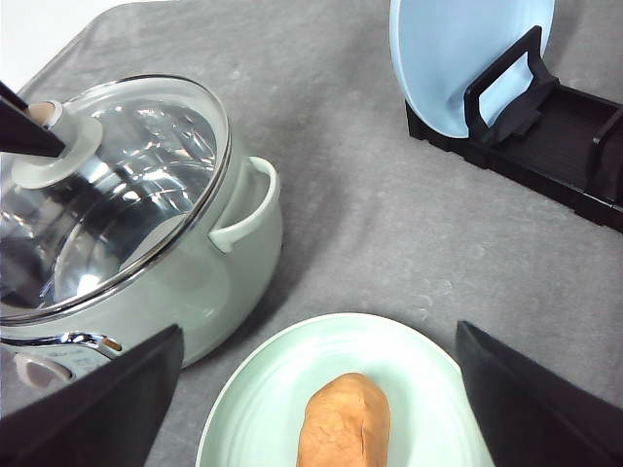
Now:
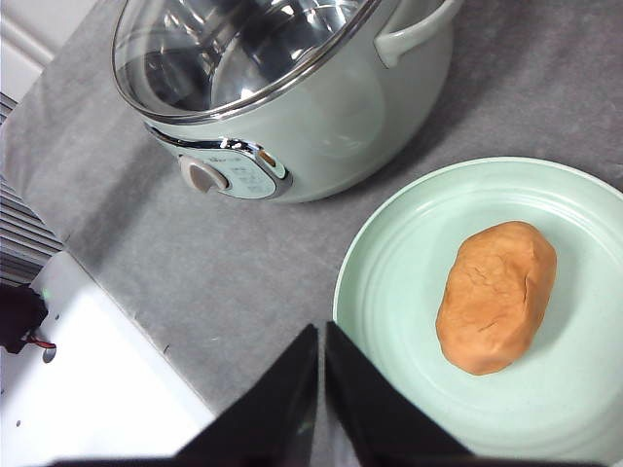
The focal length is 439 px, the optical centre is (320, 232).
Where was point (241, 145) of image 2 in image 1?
[84, 337]
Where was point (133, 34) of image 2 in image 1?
out of view
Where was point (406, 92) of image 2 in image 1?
[245, 268]
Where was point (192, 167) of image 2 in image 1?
[29, 364]
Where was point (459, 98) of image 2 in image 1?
[295, 262]
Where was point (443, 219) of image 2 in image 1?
[294, 375]
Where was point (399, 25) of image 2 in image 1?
[228, 221]
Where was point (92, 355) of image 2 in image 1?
out of view
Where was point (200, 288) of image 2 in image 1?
out of view
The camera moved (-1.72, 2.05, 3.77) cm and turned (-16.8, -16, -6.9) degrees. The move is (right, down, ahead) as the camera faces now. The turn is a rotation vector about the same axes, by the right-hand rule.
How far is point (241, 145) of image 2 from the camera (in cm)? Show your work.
Same point in image 1: (84, 337)
Lens distortion: small
Corrected for the turn = (84, 337) rotated by (16.8, 16, 6.9) degrees = (225, 183)
Parallax in y = 183 - 145 = 38 px
Pixels from centre = 183 - 232 = -49 px
Depth = (focal length * move down - pixels from centre * move ahead) / parallax = (439 * 2.05 - (-49) * 3.77) / 38 = (899.95 - (-184.73)) / 38 = 1084.68 / 38 = 28.5 cm
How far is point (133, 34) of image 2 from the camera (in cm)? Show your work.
Same point in image 1: out of view, so can't triangulate
Estimated depth ≈ 36.3 cm
